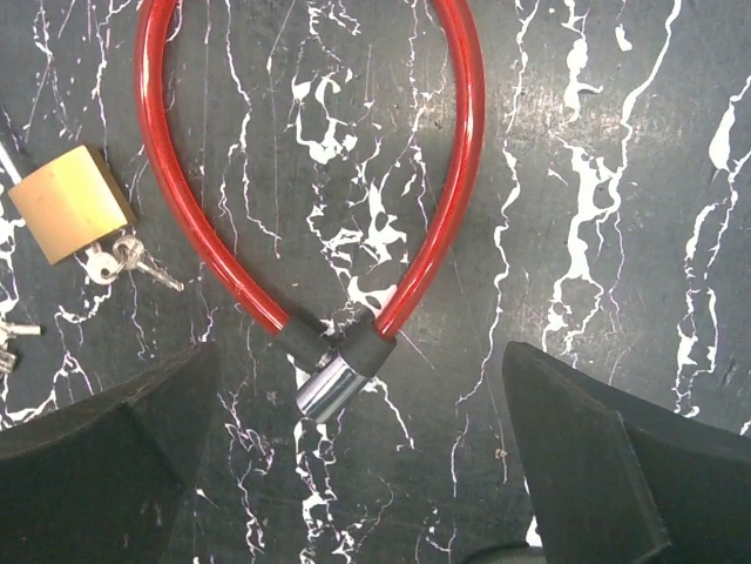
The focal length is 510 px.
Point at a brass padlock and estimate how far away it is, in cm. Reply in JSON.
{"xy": [68, 199], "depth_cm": 26.2}
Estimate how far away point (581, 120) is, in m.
0.233
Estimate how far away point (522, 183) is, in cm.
24.4
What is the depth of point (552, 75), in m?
0.230
